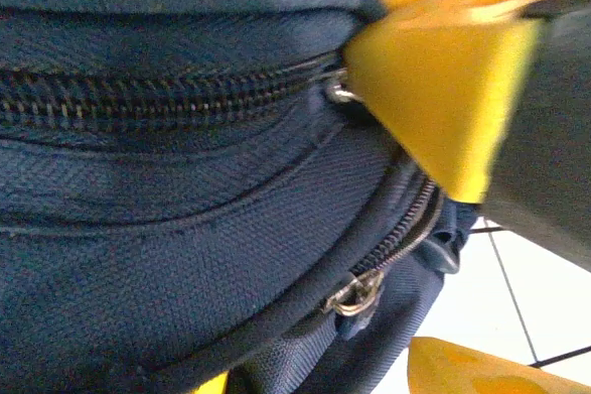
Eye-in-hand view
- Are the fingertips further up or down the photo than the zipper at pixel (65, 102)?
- In the photo, the fingertips appear further down.
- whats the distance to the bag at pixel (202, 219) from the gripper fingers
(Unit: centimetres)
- I'd put it at 4.6 cm.
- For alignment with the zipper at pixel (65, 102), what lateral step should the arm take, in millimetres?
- 35 mm to the left, more or less.
